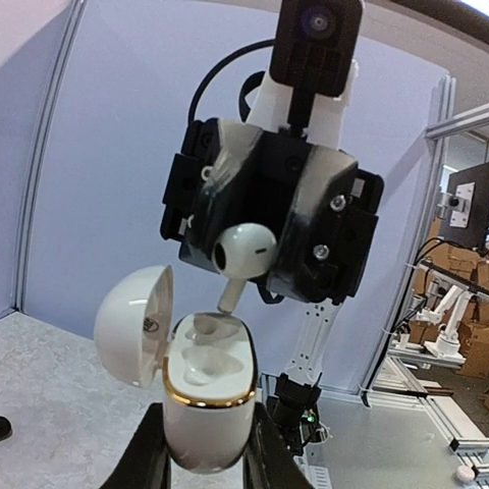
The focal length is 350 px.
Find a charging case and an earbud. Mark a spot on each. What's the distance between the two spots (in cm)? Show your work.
Charging case: pixel (206, 362), depth ≈ 7.9 cm
Earbud: pixel (245, 249), depth ≈ 9.2 cm
Difference across the image ≈ 2.9 cm
Depth difference = 9.2 − 7.9 = 1.3 cm
Straight-line distance = √(difference across the image² + depth difference²) = √(2.9² + 1.3²) = 3.2 cm
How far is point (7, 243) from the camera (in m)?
0.85
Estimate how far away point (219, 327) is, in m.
0.09
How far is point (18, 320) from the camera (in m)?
0.83
